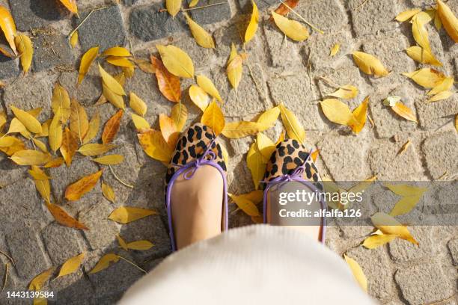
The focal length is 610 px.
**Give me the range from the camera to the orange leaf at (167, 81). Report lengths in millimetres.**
Its depth is about 917 mm.

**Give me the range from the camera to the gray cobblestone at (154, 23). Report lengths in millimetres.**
Its depth is about 916 mm.

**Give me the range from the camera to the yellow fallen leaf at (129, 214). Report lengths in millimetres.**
Its depth is about 931 mm.

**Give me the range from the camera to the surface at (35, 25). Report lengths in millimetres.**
Its depth is about 915 mm.

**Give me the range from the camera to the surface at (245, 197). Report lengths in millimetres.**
Its depth is about 936 mm.

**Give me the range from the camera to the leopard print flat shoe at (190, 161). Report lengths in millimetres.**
Its depth is about 930 mm.

